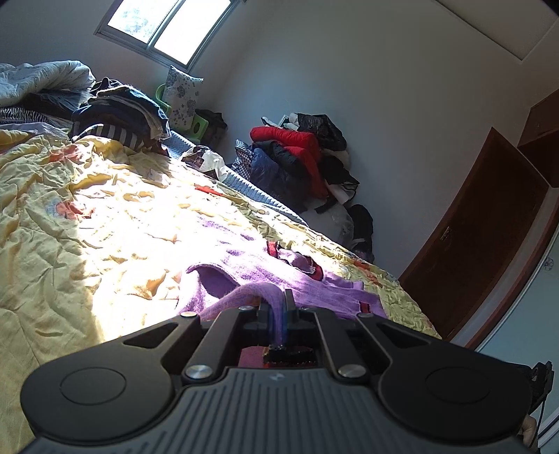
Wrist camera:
Is the spot at pixel <309, 132> further back in the scene than the spot at pixel <336, 58>?
Answer: no
From this vantage point, how far off is the spot at pixel <107, 249>? (in cm)
Answer: 29 cm
From the camera, how far is the spot at pixel <58, 313>? (in cm)
Answer: 18 cm
Checking: how far is the spot at pixel <327, 231> from my camera right now? (in cm)
Answer: 185 cm
Work out how far the spot at pixel <342, 52> is from the camera's viewpoint. (in cm)
Answer: 210 cm
Estimate how far from the lens the spot at pixel <465, 305> is. (in cm)
Answer: 200 cm
